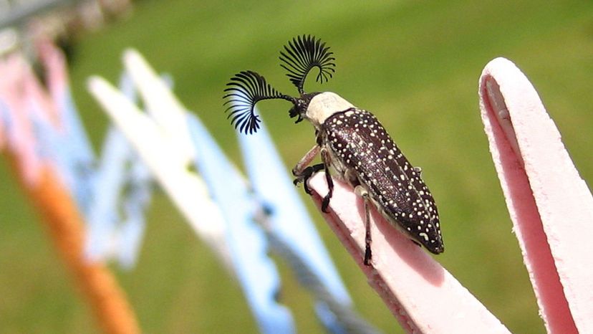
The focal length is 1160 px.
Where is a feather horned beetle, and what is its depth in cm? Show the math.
Position in the image: (341, 145)
Edge pixels: (240, 72), (442, 246)
Size in pixels = √((442 - 240)² + (246 - 72)²) = 267 px
Real size ≈ 2.8 cm
Depth = focal length · real size / size in pixels = 1160 · 2.8 / 267 = 12.2 cm
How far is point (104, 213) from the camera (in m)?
0.336
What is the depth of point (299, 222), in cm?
22.0
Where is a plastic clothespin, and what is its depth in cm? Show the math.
Position in the image: (164, 147)
Edge pixels: (125, 52), (230, 269)
Size in pixels = √((230 - 125)² + (269 - 52)²) = 241 px
Real size ≈ 5.5 cm
Depth = focal length · real size / size in pixels = 1160 · 5.5 / 241 = 26.5 cm
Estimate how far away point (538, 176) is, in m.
0.123
